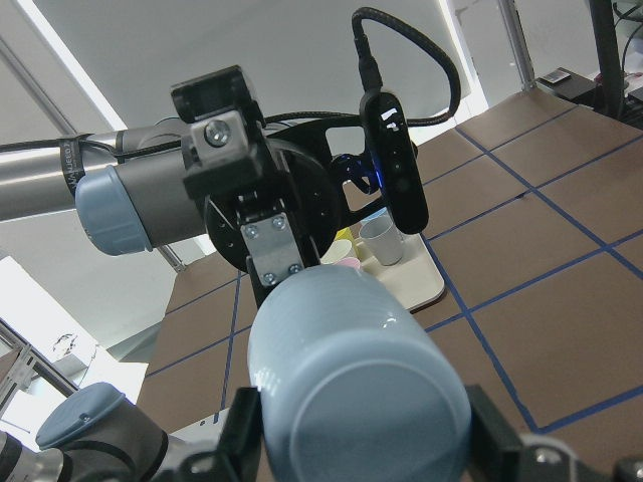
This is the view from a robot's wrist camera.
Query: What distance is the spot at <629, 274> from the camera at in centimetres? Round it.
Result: 68 cm
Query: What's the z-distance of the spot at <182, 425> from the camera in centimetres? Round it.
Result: 90 cm
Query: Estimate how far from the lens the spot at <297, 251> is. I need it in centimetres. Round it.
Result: 20 cm
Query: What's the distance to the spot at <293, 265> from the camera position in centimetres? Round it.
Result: 21 cm
